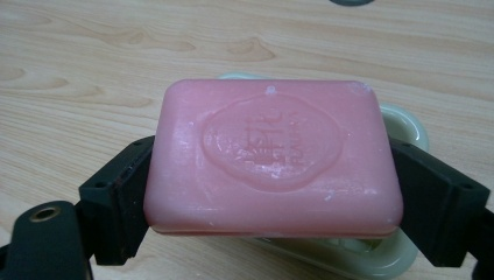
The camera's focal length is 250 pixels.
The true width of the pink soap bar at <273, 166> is 49 millimetres.
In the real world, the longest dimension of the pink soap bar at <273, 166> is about 73 millimetres.
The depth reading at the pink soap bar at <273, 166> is 73 millimetres.
